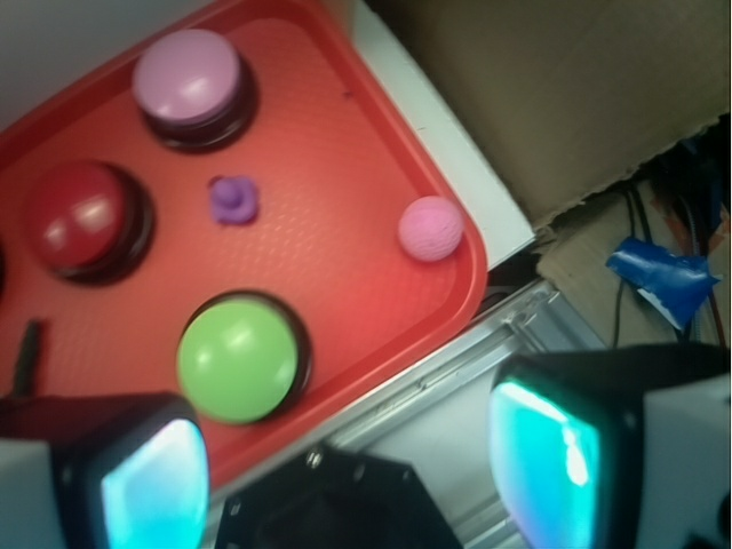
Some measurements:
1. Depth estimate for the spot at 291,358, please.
About 8.9 in.
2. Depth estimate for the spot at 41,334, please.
About 9.6 in.
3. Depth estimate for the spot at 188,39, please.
About 9.5 in.
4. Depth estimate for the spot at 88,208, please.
About 9.0 in.
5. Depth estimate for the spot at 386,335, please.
About 10.2 in.
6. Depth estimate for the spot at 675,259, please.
About 9.2 in.
